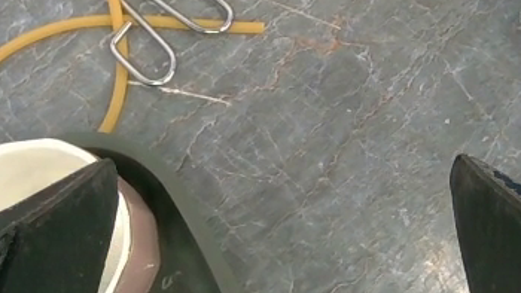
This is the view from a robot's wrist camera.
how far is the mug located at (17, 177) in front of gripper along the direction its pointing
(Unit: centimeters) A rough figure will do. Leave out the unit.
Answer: 5
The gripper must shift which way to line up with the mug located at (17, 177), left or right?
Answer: left
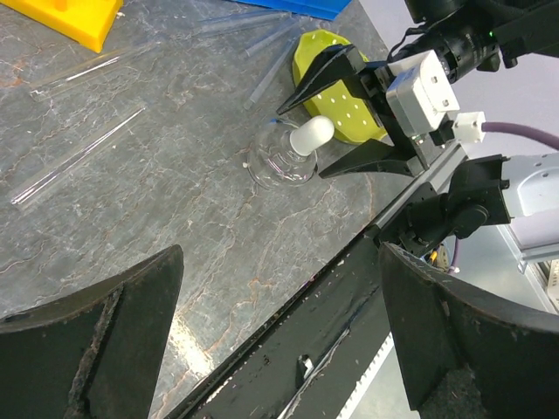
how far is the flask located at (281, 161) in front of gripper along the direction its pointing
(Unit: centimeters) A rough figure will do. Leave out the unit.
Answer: 18
